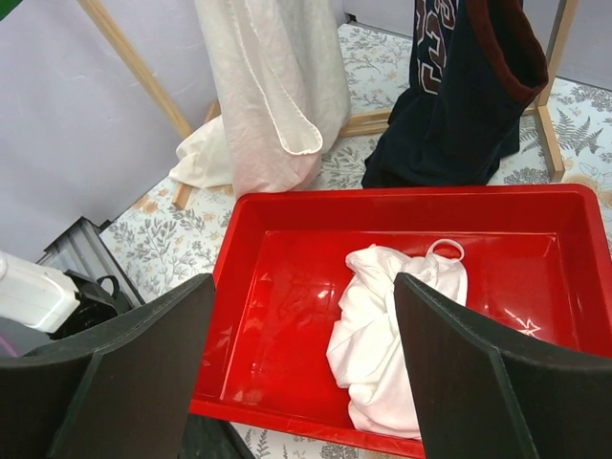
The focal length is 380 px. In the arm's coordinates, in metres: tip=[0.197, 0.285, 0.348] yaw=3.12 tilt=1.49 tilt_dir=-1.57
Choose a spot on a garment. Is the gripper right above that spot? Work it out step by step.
Garment: pixel (479, 72)
Where the gripper would land: (390, 409)
Offset right in the image ≈ 0.130 m
Offset up in the image ≈ 0.230 m
Image right, in the arm's axes = (cos(yaw), sin(yaw)) = (cos(3.12), sin(3.12)) = (-1.000, 0.022)
Image up, in the arm's axes = (-sin(yaw), cos(yaw)) = (-0.022, -1.000)
Move = offset right × image right + offset up × image up = 0.130 × (-1.000, 0.022) + 0.230 × (-0.022, -1.000) = (-0.135, -0.227) m
Target = tip + move = (0.197, 0.285) + (-0.135, -0.227) = (0.062, 0.058) m
Length of the move = √((-0.135)² + (-0.227)²) = 0.264 m
Lined up (within 0.02 m)? 0.264 ≥ 0.02, so no
